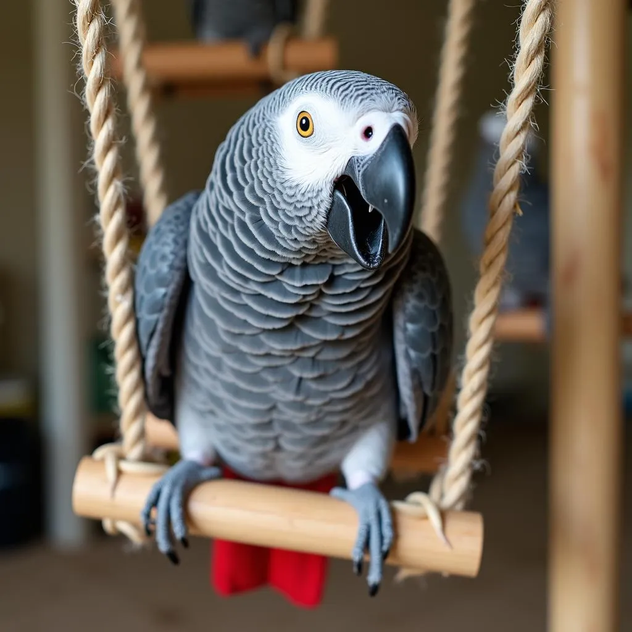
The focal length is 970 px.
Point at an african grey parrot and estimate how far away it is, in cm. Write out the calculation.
Pixel: (294, 317)
Opposite edges: (260, 582), (332, 71)
Span in the image = √((332 − 260)² + (582 − 71)²) = 516 px
Real span ≈ 27.0 cm
Distance = focal length × real span ÷ span in the image = 970 × 27.0 ÷ 516 = 50.8 cm
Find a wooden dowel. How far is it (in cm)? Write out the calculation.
Pixel: (284, 520)
Opposite edges: (73, 489), (480, 548)
Span in the image = √((480 − 73)² + (548 − 489)²) = 411 px
Real span ≈ 21.1 cm
Distance = focal length × real span ÷ span in the image = 970 × 21.1 ÷ 411 = 49.8 cm
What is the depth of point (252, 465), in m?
0.561
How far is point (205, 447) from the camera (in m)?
0.559
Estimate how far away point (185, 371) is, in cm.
55.1
